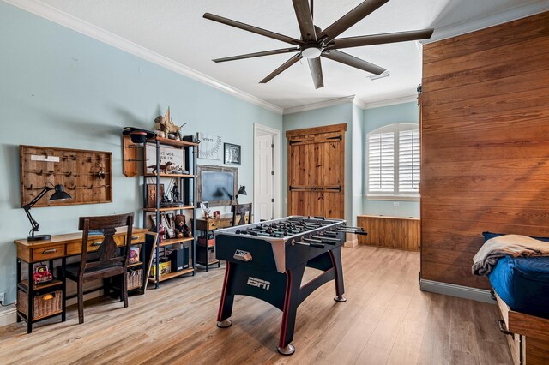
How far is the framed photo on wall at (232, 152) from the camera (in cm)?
500.8
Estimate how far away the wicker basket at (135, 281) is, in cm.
308.2
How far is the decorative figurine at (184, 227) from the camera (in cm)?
380.3
